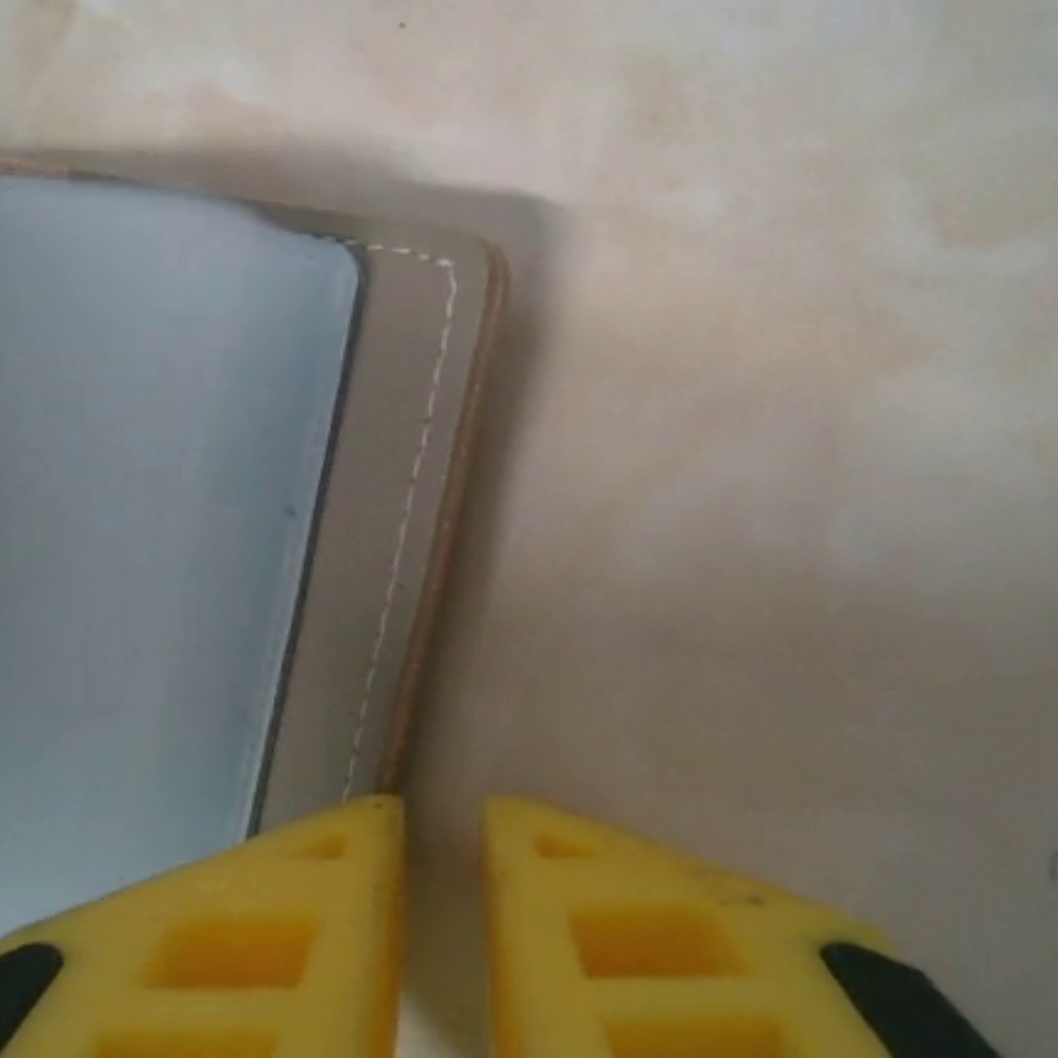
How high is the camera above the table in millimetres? About 89 mm
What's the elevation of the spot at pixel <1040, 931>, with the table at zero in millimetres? About 0 mm
